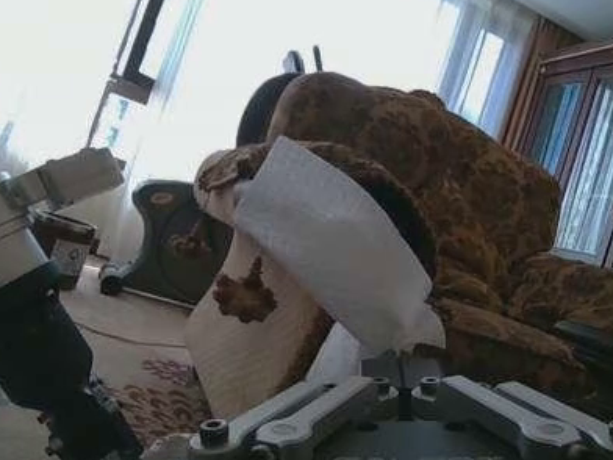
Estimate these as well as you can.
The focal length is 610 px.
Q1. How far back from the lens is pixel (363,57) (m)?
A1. 3.667 metres

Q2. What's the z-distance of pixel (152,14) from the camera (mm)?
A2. 3280 millimetres

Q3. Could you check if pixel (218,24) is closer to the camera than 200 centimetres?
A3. No

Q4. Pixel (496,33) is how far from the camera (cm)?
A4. 389.2 centimetres

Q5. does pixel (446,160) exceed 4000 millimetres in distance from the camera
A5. No

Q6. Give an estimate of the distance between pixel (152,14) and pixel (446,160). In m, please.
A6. 2.153 metres

